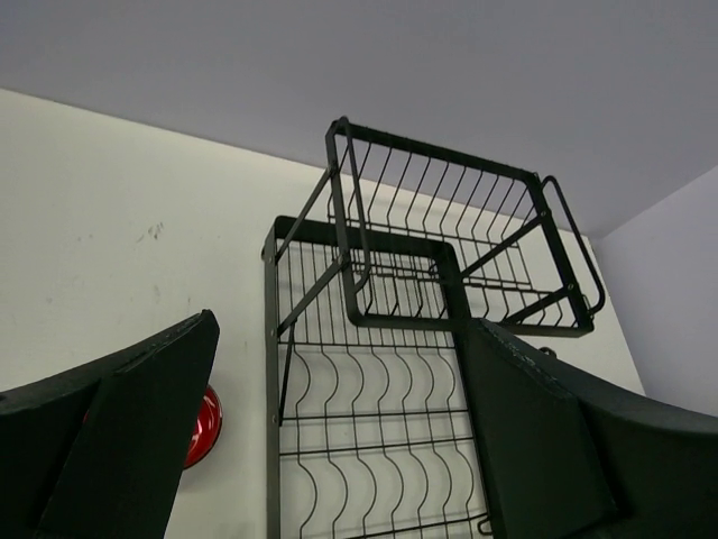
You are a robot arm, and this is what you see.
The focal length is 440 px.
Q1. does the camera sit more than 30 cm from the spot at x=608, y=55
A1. Yes.

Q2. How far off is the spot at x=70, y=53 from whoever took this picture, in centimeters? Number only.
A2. 52.6

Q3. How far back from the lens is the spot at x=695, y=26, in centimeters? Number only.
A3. 54.7

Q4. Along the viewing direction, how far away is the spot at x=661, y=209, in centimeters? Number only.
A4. 86.6

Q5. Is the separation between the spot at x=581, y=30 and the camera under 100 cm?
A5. Yes.

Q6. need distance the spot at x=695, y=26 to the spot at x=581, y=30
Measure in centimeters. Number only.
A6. 14.4

